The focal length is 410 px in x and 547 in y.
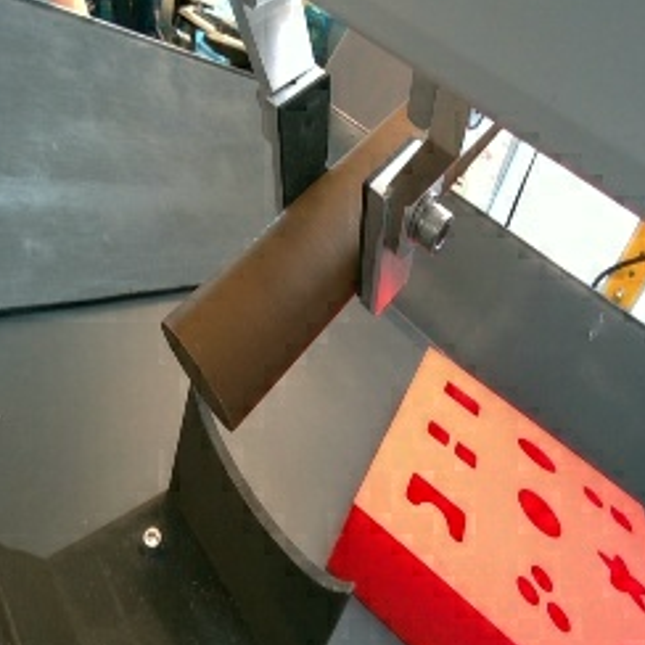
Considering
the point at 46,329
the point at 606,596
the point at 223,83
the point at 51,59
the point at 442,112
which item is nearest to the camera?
the point at 442,112

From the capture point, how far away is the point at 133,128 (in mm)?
407

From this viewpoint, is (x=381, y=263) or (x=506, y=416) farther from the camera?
(x=506, y=416)

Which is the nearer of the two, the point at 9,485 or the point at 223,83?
the point at 9,485

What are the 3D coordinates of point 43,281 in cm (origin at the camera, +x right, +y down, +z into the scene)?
(-22.4, -2.5, 32.8)

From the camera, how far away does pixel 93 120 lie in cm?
37.9

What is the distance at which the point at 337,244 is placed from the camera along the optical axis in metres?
0.129

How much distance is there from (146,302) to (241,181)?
177 millimetres

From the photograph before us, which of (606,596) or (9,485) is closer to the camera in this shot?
(9,485)

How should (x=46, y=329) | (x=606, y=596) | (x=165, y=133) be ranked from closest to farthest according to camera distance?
(x=606, y=596) < (x=46, y=329) < (x=165, y=133)

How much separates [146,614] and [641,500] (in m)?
0.512

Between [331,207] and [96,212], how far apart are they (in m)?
0.316

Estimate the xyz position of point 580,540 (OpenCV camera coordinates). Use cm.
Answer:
(19.8, 12.6, 31.4)

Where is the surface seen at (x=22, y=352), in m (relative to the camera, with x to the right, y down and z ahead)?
(-0.217, 0.017, 0.295)

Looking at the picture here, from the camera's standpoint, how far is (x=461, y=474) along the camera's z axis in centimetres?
31.2

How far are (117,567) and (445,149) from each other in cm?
22.0

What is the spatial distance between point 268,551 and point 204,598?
0.161 ft

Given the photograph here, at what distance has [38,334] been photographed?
31.2 centimetres

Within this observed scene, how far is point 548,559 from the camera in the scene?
0.935 ft

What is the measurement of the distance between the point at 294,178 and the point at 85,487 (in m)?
0.204

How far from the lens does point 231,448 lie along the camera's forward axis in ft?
1.020

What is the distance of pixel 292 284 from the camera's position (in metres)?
0.121

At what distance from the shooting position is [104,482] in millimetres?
253
